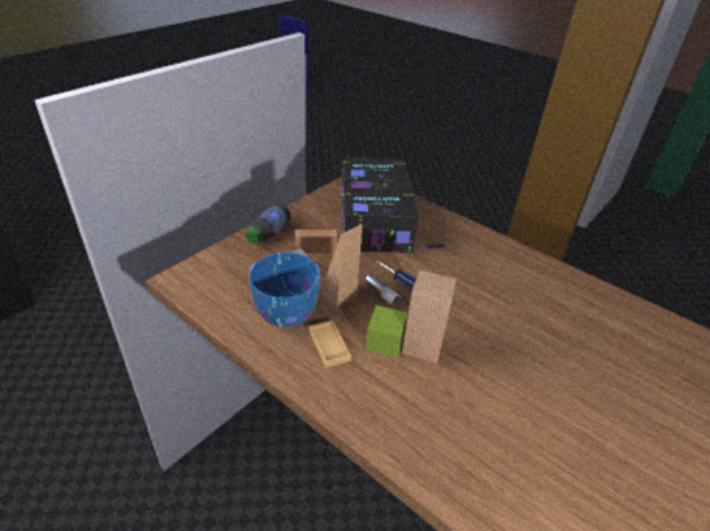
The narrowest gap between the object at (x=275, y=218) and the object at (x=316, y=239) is 4.6 centimeters.
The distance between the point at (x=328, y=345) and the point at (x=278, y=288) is 15.4 centimeters.
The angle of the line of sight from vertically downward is 51 degrees.
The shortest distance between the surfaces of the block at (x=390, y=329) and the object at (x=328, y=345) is 3.0 centimeters.
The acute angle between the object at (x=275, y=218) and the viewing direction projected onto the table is 25 degrees.
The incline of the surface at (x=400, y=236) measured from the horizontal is 90 degrees.
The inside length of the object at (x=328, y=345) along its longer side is 7.4 centimeters.
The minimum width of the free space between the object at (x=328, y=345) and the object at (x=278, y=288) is 1.6 centimeters.
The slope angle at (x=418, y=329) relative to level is 90 degrees.
